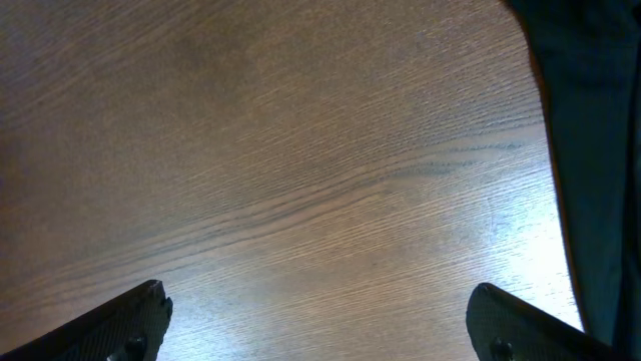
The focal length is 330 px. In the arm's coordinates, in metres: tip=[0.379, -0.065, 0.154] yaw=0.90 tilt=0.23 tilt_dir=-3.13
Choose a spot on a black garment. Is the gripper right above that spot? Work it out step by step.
Black garment: at (584, 31)
Where the gripper would land: (349, 173)
Error right in the image ≈ 0.140 m
Error up in the image ≈ 0.097 m
Image right, in the arm's axes = (cos(yaw), sin(yaw)) = (cos(0.90), sin(0.90)) = (0.622, 0.783)
Image up, in the arm's axes = (-sin(yaw), cos(yaw)) = (-0.783, 0.622)
Move = error right × image right + error up × image up = 0.140 × (0.622, 0.783) + 0.097 × (-0.783, 0.622) = (0.011, 0.170) m
New position = tip + move = (0.379, -0.065) + (0.011, 0.170) = (0.390, 0.105) m
Distance to move = √(0.011² + 0.170²) = 0.170 m
Lined up (within 0.02 m)? 0.170 ≥ 0.02, so no
